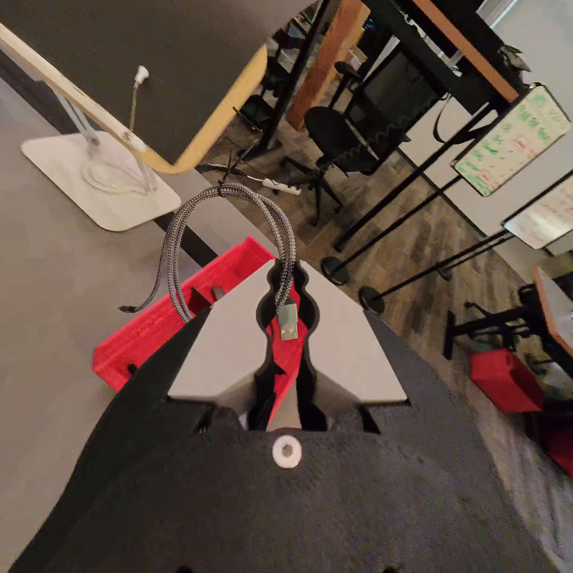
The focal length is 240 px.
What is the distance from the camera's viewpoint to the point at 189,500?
0.043m

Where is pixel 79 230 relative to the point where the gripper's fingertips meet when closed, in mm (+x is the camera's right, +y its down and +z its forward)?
(-347, -78, 250)

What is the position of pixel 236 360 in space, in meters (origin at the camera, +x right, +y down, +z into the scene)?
(-0.015, 0.023, 0.073)

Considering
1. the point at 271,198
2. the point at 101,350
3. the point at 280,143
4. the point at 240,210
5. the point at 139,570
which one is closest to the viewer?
the point at 139,570

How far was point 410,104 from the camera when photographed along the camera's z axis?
153.3 cm

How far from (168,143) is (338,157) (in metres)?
1.298

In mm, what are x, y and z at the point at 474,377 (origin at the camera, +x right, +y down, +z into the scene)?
(1551, 755, 1985)

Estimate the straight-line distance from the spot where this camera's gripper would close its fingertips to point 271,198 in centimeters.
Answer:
181.3

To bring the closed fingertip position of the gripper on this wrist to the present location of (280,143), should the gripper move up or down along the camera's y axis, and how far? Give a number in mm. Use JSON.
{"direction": "up", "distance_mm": 1303}

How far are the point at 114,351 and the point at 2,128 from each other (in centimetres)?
46.9

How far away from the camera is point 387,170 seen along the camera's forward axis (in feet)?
10.638

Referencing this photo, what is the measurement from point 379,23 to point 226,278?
247.94 inches

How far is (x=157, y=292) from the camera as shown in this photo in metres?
0.418

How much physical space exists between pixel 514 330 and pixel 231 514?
316.9cm

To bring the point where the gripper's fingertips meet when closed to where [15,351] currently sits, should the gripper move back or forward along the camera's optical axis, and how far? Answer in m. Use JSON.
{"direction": "forward", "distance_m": 0.150}

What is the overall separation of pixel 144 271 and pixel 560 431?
343.7cm

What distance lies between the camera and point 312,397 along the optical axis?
0.074 m

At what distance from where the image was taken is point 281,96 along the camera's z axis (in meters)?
1.688

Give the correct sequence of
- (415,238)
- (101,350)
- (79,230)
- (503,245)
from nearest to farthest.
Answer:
(101,350) → (79,230) → (415,238) → (503,245)

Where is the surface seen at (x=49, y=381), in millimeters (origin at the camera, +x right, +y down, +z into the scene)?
(-301, 121, 305)

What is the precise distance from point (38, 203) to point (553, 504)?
3.335 meters

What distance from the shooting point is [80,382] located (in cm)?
31.9

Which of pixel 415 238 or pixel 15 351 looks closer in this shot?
pixel 15 351

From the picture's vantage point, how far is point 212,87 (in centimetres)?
32.6

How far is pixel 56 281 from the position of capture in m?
0.356

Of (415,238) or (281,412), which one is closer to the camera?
(281,412)

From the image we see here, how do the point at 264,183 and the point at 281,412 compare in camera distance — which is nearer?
the point at 281,412
